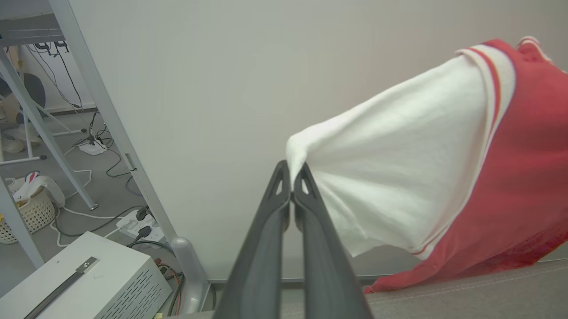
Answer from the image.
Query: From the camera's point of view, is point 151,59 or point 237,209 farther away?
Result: Point 237,209.
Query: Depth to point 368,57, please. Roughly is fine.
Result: About 239 mm.
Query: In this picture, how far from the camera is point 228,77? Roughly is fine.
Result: About 257 mm.
